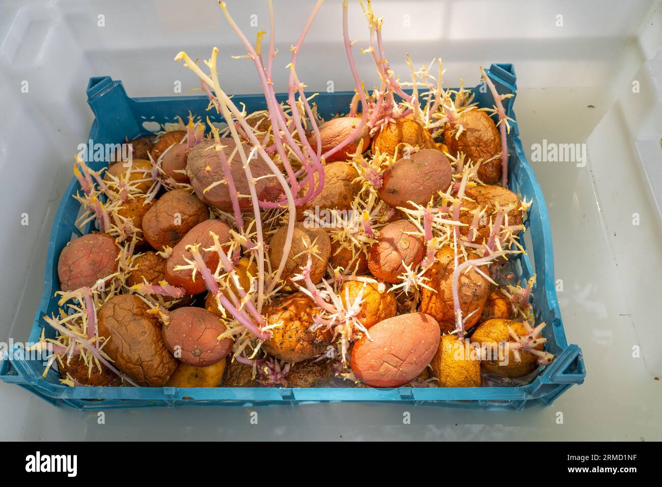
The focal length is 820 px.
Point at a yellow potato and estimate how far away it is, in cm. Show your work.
Location: (197, 376)
Opposite edges: (168, 379), (224, 372)
Apparent size = √((224 − 168)² + (379 − 372)²) = 56 px
Physical size ≈ 5.3 cm
Distance = focal length × physical size ÷ apparent size = 820 × 5.3 ÷ 56 = 77.6 cm
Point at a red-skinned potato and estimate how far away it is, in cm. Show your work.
Location: (214, 173)
Opposite edges: (187, 162), (280, 193)
Apparent size = √((280 − 187)² + (193 − 162)²) = 98 px
Physical size ≈ 9.2 cm
Distance = focal length × physical size ÷ apparent size = 820 × 9.2 ÷ 98 = 77.0 cm
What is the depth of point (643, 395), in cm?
82.1
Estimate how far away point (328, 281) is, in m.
0.766
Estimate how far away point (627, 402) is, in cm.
81.8
